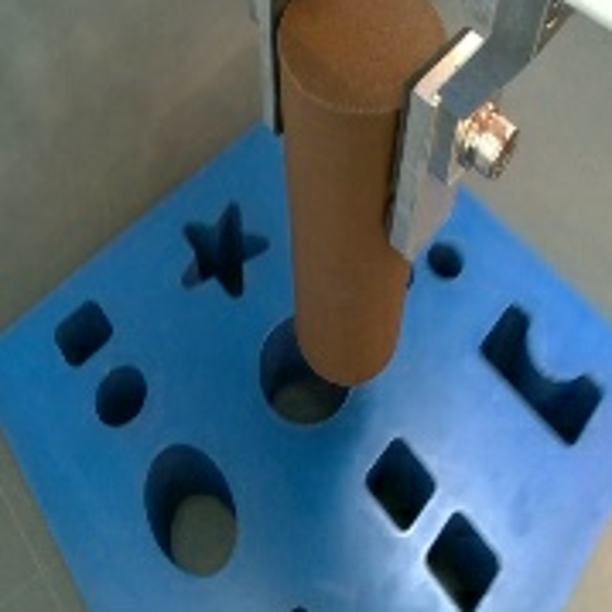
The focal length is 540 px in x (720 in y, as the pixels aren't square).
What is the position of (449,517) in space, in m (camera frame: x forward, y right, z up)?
(0.218, 0.058, -0.064)

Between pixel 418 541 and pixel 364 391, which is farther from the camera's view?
pixel 364 391

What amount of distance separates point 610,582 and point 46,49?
0.356 m

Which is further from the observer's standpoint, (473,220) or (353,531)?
(473,220)

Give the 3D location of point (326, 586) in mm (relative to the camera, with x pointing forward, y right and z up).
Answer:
(206, 8, -79)

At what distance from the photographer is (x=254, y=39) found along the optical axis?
36.6 centimetres

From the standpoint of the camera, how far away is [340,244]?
0.150 metres

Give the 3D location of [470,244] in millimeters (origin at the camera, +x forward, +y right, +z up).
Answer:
(272, 84, 24)

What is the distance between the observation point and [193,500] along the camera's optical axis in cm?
27.1

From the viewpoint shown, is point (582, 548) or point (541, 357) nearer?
point (582, 548)

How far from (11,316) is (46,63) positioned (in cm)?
10.8

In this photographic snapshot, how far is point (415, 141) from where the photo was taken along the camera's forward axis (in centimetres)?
11.8

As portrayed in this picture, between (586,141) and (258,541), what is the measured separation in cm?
31.5

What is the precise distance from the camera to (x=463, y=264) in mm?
267

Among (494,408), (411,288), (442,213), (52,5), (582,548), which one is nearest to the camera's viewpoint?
(442,213)

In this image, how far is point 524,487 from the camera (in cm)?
22.1

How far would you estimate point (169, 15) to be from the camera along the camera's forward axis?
0.329 metres

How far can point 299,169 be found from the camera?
0.463 ft

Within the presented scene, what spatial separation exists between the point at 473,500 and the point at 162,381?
13.8cm

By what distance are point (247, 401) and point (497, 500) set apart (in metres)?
0.109

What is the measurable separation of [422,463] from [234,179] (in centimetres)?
14.9

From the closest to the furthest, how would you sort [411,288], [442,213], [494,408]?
[442,213] → [494,408] → [411,288]

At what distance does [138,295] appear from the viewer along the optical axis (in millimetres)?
261
